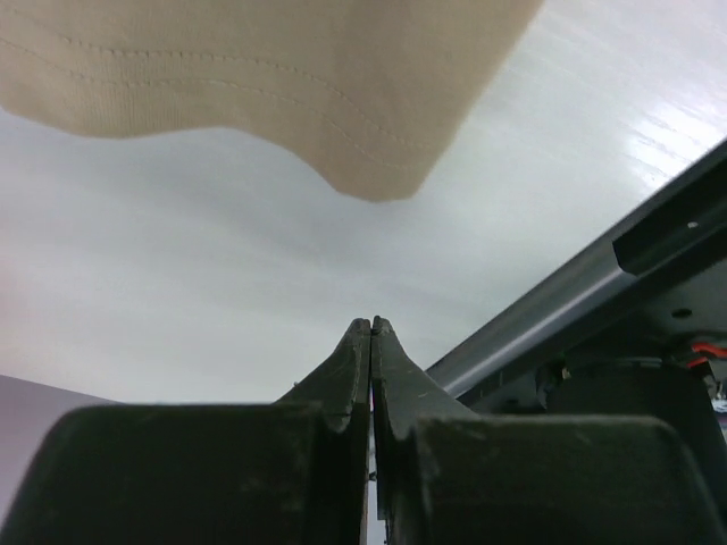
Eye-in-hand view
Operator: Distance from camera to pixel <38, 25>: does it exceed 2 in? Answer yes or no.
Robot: Yes
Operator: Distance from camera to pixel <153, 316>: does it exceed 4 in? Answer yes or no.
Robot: Yes
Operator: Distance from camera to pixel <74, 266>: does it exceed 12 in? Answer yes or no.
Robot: No
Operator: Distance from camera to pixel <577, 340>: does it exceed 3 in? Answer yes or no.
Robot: Yes
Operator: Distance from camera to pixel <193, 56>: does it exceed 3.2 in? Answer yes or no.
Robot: Yes
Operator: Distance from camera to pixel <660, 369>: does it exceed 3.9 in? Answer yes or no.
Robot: Yes
